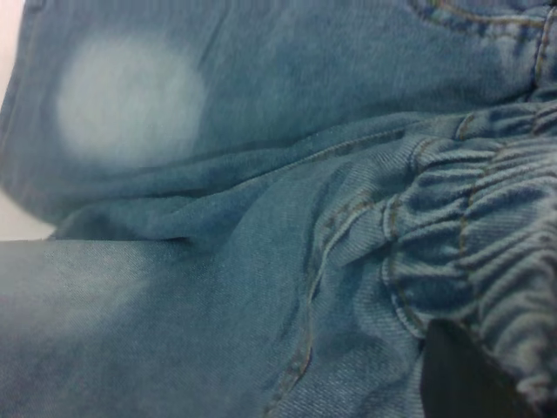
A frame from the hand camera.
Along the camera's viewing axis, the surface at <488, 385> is 95 mm out.
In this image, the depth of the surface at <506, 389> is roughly 94 mm.
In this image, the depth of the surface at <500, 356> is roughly 106 mm.
